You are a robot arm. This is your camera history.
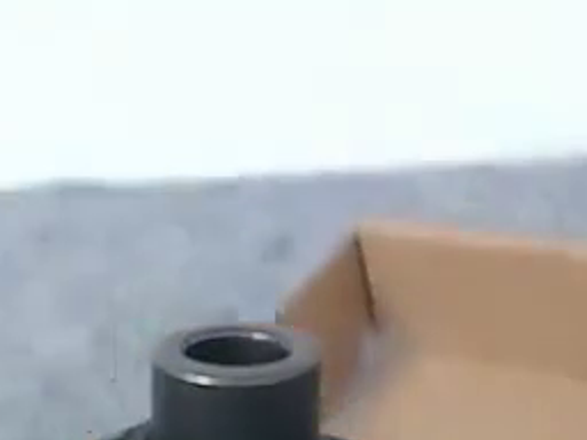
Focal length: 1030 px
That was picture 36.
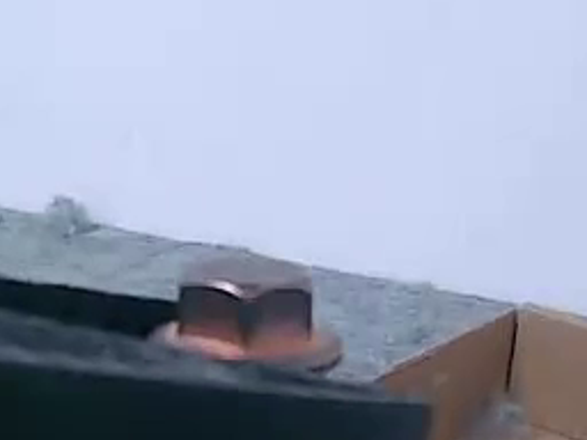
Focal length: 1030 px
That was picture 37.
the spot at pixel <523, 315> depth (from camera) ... 36.3 cm.
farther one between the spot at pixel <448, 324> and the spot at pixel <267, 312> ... The spot at pixel <448, 324>.
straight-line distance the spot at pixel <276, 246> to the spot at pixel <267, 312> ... 44.2 cm.
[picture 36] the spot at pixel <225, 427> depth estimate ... 11.0 cm.
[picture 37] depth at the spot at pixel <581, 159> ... 46.0 cm.
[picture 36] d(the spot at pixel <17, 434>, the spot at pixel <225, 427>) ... 26.1 cm.
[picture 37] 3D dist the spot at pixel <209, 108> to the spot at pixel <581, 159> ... 19.5 cm.
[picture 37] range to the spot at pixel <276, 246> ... 55.0 cm.
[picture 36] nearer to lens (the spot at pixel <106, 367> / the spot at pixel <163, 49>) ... The spot at pixel <106, 367>.
